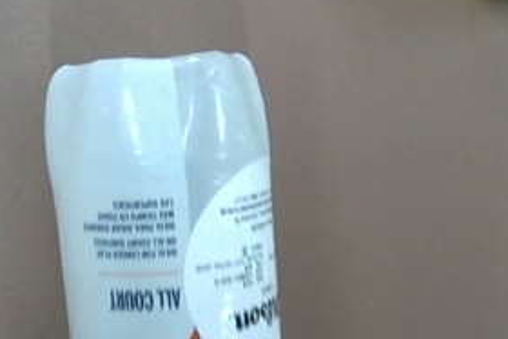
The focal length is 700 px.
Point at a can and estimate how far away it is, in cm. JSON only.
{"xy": [173, 330], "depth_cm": 21.3}
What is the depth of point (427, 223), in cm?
30.7
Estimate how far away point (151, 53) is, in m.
0.273
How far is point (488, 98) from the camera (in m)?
0.306
